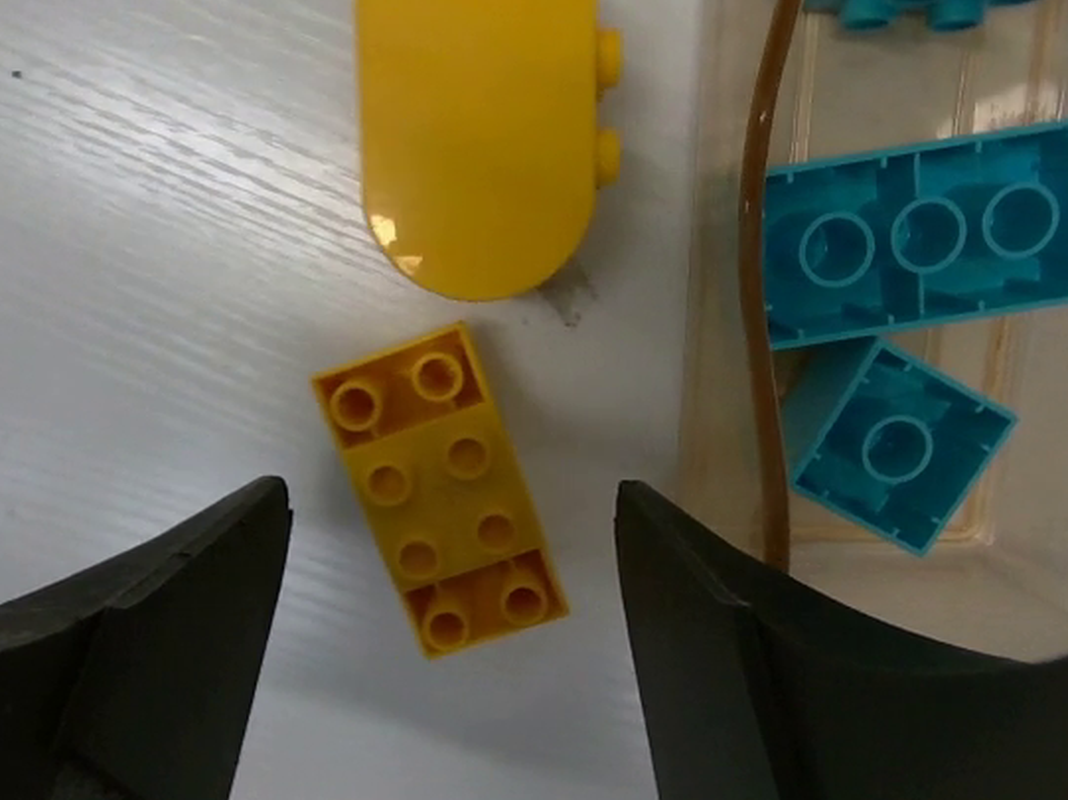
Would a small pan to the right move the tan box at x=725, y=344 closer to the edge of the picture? No.
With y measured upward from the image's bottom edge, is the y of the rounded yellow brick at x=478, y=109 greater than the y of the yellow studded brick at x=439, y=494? Yes.
